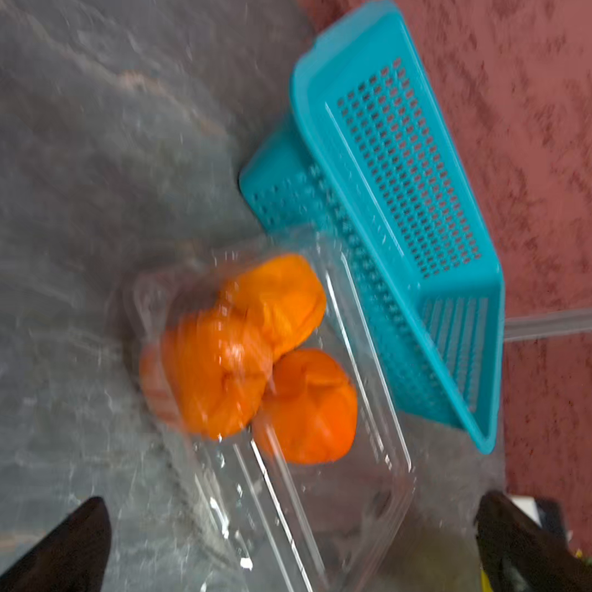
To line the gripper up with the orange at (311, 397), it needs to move 1.1 cm to the right.
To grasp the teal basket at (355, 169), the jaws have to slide right.
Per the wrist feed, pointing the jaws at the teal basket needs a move up.
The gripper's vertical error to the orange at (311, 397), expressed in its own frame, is 7.1 cm down.
